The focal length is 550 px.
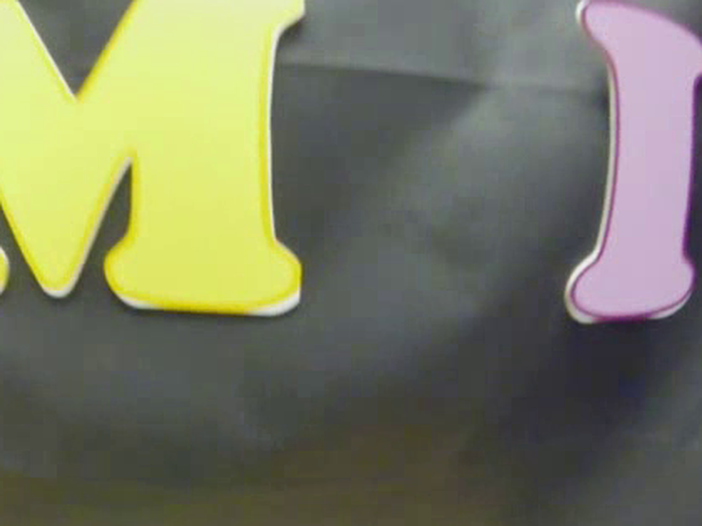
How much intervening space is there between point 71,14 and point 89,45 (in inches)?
1.76

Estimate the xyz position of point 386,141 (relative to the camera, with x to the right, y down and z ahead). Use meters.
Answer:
(0.031, -0.103, 0.396)

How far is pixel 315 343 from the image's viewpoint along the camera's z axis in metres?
0.397

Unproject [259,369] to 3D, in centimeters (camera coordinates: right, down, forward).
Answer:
(-6.8, 9.2, 39.4)

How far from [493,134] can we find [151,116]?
26.3 cm

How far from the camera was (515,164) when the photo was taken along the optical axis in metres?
0.406

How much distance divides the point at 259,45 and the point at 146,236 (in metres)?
0.190

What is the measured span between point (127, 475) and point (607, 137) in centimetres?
52.6

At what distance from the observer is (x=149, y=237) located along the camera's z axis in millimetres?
373

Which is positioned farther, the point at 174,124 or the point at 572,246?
the point at 572,246

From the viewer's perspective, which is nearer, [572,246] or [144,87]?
[144,87]

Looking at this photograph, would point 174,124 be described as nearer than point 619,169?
Yes

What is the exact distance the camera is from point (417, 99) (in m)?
0.400

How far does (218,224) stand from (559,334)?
0.295 metres

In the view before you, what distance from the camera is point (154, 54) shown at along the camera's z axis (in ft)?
1.207

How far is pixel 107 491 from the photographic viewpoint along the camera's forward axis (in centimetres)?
39.5

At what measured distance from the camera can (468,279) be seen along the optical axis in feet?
1.330

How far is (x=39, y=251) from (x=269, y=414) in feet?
0.769

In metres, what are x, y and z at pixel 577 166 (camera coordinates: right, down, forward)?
(0.192, -0.092, 0.409)

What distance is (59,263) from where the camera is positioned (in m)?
0.363

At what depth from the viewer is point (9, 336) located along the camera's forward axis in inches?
14.17
